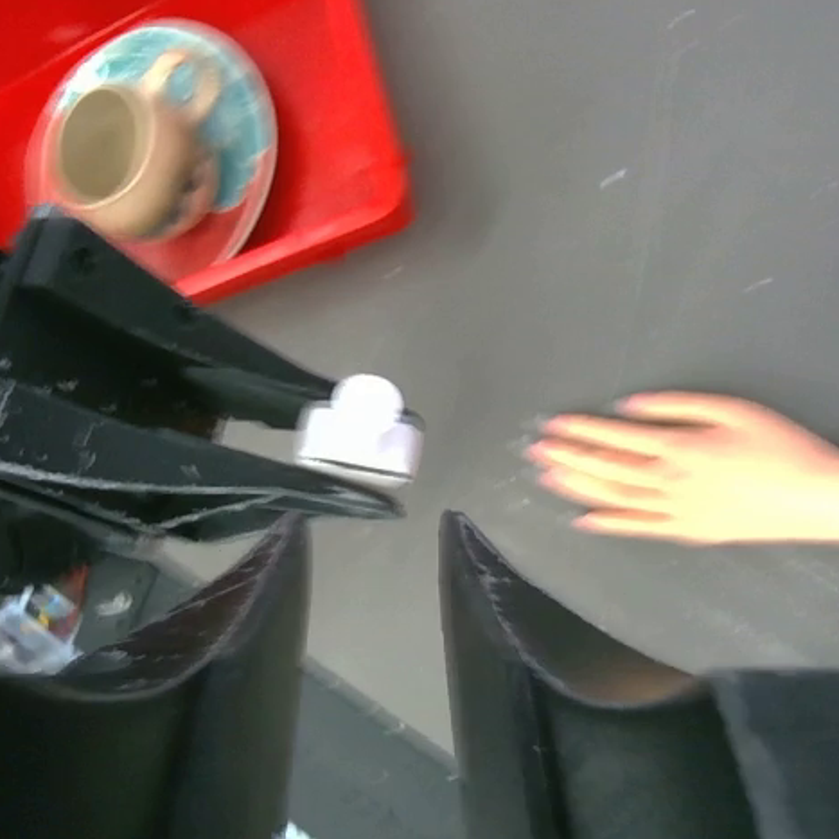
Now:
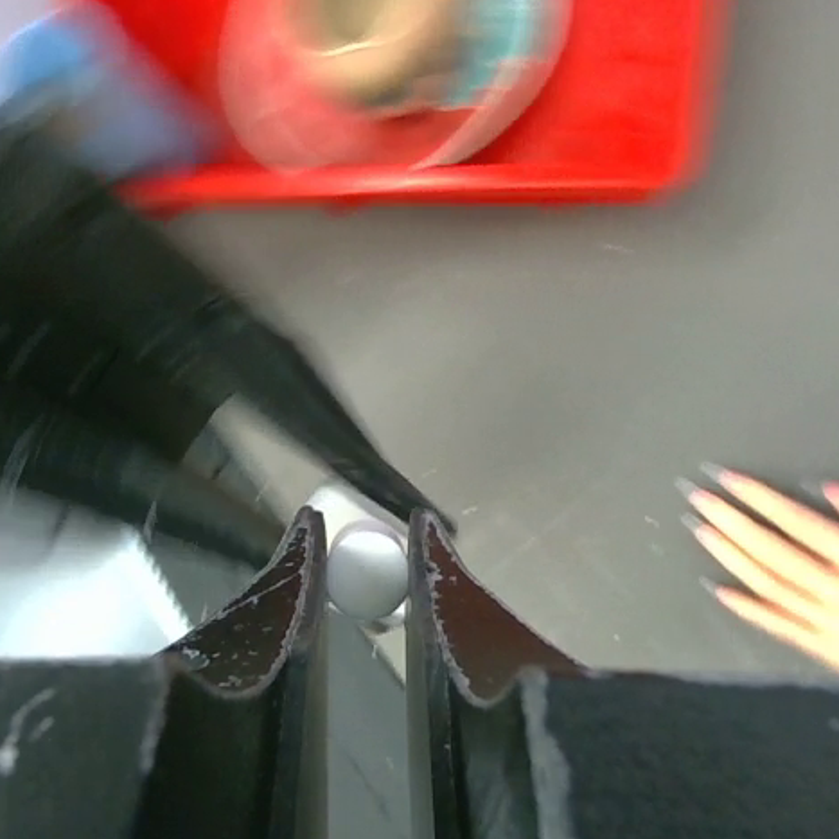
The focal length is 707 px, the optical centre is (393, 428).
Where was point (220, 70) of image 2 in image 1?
hidden
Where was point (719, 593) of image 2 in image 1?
[586, 519]
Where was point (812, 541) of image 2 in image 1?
[637, 447]
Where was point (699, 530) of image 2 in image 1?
[552, 472]
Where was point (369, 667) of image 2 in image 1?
[339, 709]
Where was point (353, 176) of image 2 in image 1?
hidden
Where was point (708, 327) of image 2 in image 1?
[490, 306]
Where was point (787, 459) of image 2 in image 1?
[594, 387]
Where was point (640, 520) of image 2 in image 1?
[503, 486]
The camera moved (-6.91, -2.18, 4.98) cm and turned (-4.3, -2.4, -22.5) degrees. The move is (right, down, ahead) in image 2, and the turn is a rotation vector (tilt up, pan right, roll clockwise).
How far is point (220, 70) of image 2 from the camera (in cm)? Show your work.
Same point in image 1: hidden, so can't triangulate
Depth by eye ≈ 55.8 cm
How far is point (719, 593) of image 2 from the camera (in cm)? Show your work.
Same point in image 1: (586, 519)
Lens distortion: small
With the camera's turn undone = (586, 519) rotated by (4.3, 2.4, 22.5) degrees = (576, 540)
Disparity in x = 576 - 719 = -143 px
Pixels from centre = 576 - 393 = 183 px
Depth = (focal length · move right - pixels from centre · move ahead) / disparity = (707 · (-6.91) - 183 · 4.98) / (-143) = (-4885.37 - 911.34) / (-143) = -5796.71 / (-143) = 40.5 cm
